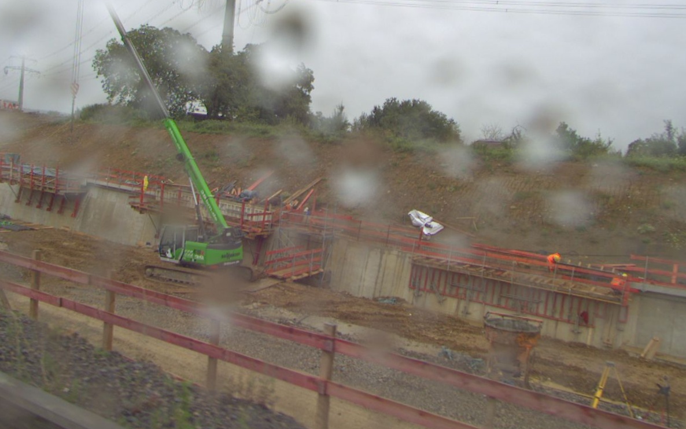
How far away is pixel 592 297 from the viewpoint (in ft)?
86.6

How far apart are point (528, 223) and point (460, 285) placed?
6.01 metres

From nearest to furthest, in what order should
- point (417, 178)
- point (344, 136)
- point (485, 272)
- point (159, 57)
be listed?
1. point (485, 272)
2. point (417, 178)
3. point (344, 136)
4. point (159, 57)

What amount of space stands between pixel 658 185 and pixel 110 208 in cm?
3797

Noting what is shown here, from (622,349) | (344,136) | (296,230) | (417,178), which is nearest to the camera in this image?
(622,349)

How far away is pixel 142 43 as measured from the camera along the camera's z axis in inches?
2990

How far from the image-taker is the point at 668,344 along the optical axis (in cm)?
2576

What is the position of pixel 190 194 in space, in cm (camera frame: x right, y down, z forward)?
(-1112, -140, 4076)

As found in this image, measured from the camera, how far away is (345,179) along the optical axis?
4108cm

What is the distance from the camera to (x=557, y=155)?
37773 millimetres

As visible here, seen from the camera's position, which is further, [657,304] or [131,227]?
[131,227]

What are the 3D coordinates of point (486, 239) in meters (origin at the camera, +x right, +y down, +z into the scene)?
(7.80, 1.31, 32.28)

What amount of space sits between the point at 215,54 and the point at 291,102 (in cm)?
1197

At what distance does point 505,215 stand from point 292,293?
13.9 metres

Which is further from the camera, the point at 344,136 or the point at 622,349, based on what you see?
the point at 344,136

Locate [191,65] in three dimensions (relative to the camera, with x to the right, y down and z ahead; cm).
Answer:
(-1979, -1877, 7252)

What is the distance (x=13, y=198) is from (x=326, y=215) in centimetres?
3576

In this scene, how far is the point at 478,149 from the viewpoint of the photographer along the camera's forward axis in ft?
137

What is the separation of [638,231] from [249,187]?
2527 centimetres

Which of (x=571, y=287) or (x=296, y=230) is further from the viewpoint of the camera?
(x=296, y=230)

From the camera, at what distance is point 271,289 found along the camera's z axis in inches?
1086

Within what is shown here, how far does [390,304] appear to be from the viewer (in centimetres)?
2621

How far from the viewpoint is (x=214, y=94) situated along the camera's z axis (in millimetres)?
71756
